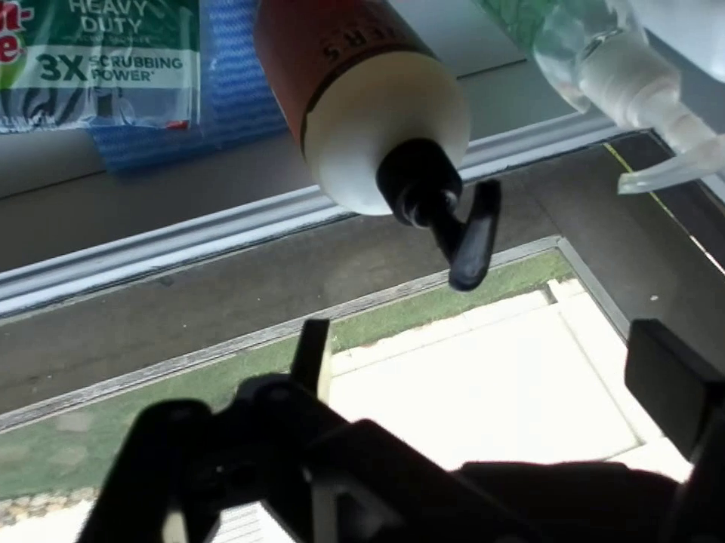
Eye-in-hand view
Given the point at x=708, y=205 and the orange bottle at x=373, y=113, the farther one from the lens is the point at x=708, y=205.
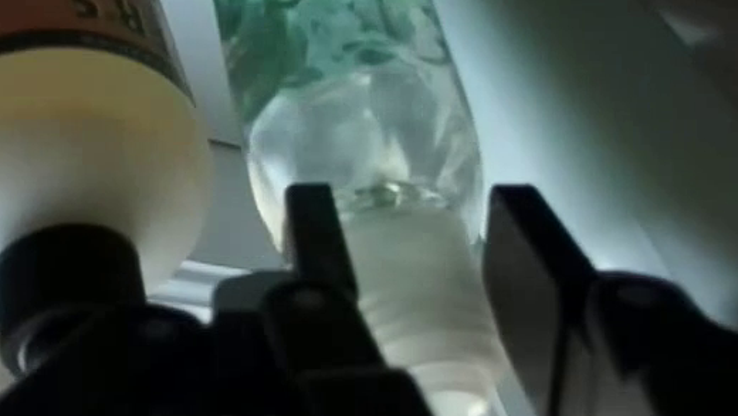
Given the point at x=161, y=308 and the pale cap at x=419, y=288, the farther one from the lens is the pale cap at x=419, y=288.
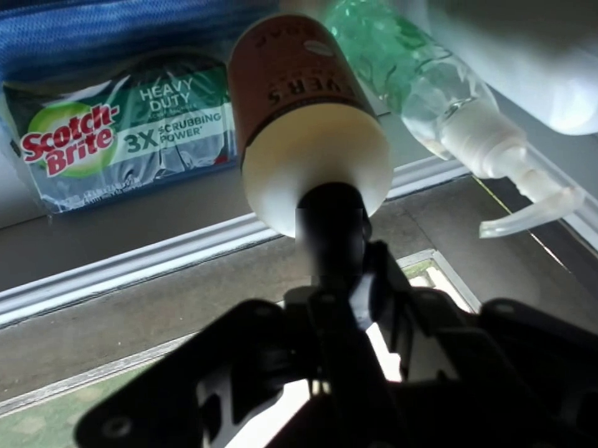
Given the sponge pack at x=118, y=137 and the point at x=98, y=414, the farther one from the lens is the sponge pack at x=118, y=137.
